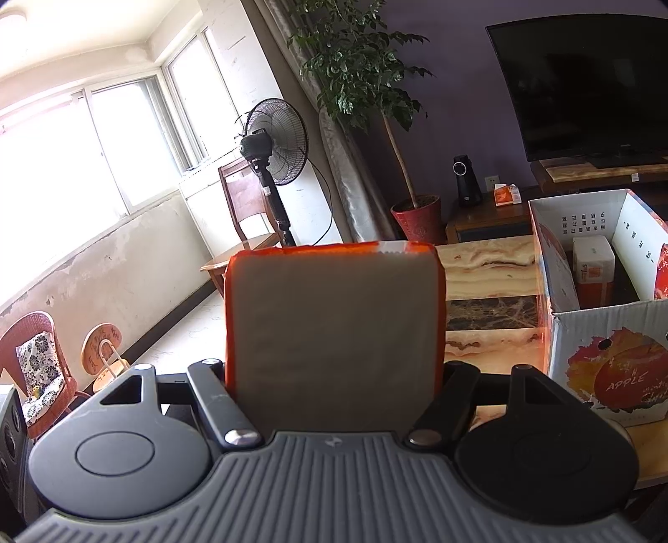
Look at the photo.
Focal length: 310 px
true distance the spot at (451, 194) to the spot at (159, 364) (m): 2.18
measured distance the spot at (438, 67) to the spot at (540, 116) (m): 0.62
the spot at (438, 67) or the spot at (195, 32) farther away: spot at (195, 32)
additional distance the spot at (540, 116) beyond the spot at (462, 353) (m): 0.50
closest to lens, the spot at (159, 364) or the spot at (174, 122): spot at (159, 364)
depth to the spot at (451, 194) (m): 1.66
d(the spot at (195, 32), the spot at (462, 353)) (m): 2.98
